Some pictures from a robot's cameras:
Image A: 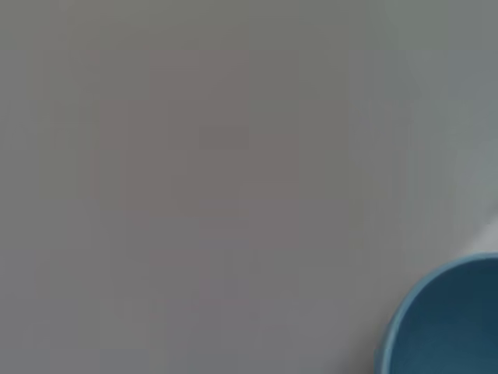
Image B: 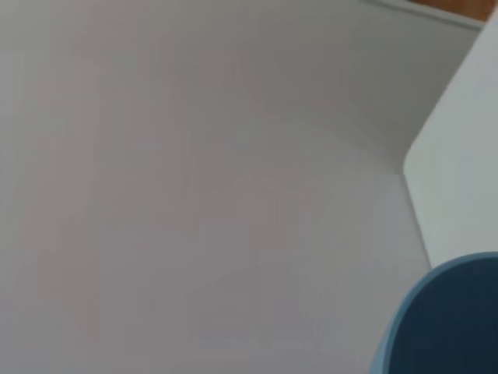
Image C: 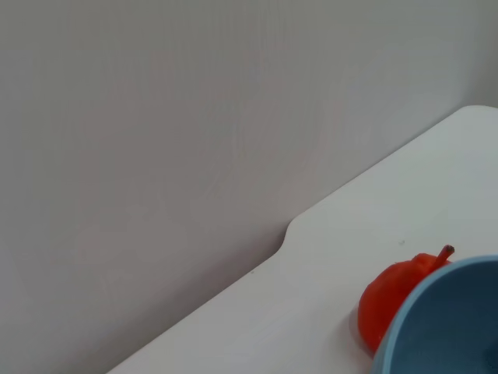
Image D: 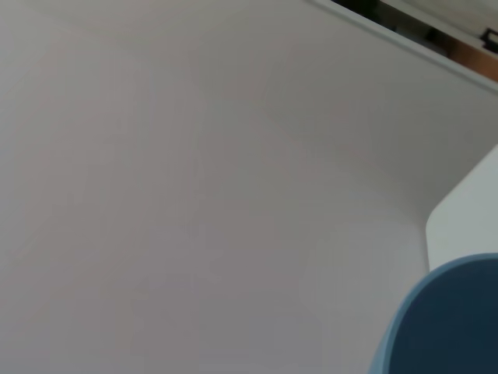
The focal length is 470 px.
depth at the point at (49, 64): 67.4 centimeters
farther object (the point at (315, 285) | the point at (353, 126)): the point at (353, 126)
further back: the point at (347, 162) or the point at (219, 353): the point at (347, 162)
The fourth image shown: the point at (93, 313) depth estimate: 44.6 centimeters
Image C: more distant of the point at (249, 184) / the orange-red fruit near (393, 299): the point at (249, 184)
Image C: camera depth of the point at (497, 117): 64.6 centimeters
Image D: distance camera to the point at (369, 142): 86.6 centimeters
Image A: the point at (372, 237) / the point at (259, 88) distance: 16.7 centimeters
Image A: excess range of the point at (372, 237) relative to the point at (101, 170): 14.1 centimeters
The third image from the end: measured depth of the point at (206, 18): 99.4 centimeters
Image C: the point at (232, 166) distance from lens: 39.6 centimeters
